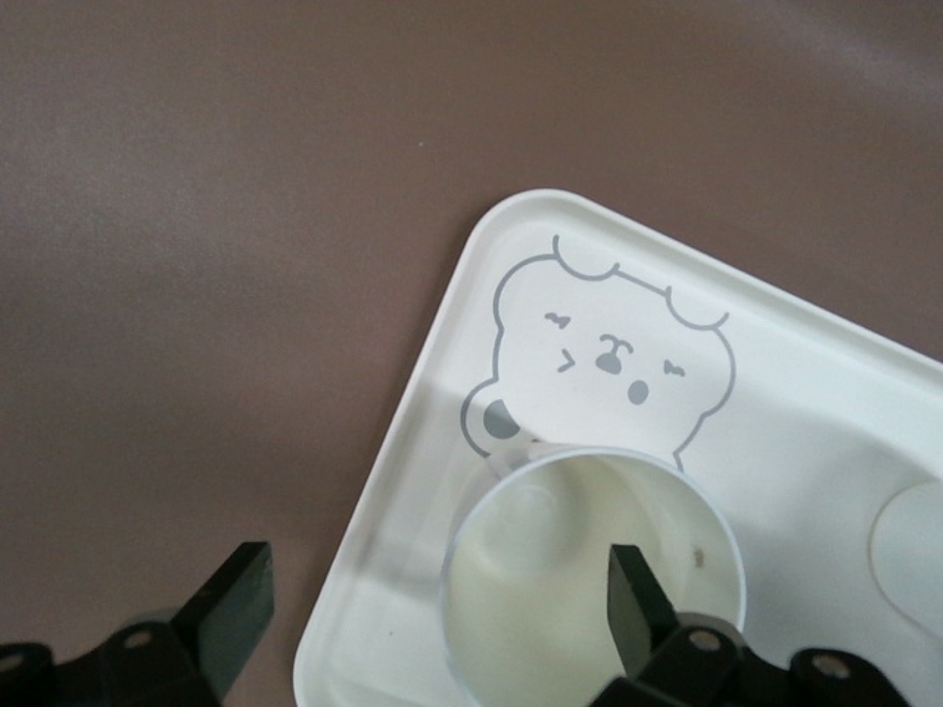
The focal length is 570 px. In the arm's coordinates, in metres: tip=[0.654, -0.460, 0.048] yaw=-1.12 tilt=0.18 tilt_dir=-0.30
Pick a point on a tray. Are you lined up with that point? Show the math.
Tray: pixel (825, 382)
Spot straight below the gripper: (439, 568)
Error right in the picture ≈ 0.161 m
Error up in the picture ≈ 0.053 m
Picture right, in the arm's axes = (cos(yaw), sin(yaw)) = (cos(-1.12), sin(-1.12)) = (0.436, -0.900)
Picture up, in the arm's axes = (-sin(yaw), cos(yaw)) = (0.900, 0.436)
Move = error right × picture right + error up × picture up = 0.161 × (0.436, -0.900) + 0.053 × (0.900, 0.436) = (0.118, -0.122) m
Goal = tip + move = (0.654, -0.460) + (0.118, -0.122) = (0.772, -0.582) m
Distance to move = √(0.118² + (-0.122)²) = 0.170 m
Lined up (within 0.02 m)? 0.170 ≥ 0.02, so no
